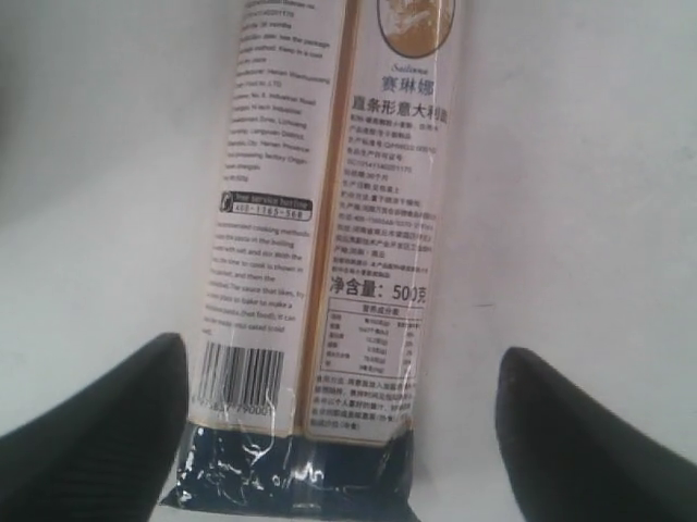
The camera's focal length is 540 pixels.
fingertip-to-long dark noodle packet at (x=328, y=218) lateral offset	Left 5 millimetres
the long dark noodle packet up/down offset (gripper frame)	Up 10 millimetres
